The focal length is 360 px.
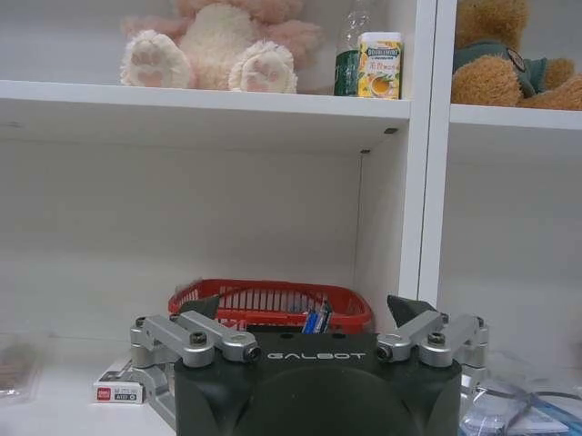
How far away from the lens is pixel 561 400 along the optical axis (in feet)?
1.353

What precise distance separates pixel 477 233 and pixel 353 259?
0.679ft

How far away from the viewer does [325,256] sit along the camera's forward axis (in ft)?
1.910

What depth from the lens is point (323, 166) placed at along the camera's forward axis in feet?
1.889

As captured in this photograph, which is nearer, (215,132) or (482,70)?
(482,70)

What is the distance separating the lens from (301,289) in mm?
570

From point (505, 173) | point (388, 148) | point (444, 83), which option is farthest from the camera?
point (505, 173)

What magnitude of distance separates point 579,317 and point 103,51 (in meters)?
0.892

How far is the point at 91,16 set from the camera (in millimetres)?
571

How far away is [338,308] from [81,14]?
62.8 cm

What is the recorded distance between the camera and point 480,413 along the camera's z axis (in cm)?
34.6

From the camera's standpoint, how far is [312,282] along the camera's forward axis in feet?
1.916

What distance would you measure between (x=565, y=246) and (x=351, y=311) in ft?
1.224

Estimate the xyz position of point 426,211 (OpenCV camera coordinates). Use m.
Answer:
(0.134, -0.010, 0.340)

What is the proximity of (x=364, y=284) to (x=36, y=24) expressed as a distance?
26.12 inches

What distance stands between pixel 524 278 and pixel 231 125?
0.524 meters

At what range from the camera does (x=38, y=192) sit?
58.2cm

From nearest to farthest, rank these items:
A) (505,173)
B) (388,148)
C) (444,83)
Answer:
1. (444,83)
2. (388,148)
3. (505,173)

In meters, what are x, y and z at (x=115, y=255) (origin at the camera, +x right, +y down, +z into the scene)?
(-0.283, 0.057, 0.585)

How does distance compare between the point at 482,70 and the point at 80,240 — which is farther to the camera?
the point at 80,240

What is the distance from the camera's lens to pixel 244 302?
0.574 m

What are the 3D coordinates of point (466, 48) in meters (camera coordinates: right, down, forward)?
(0.238, -0.229, 0.466)
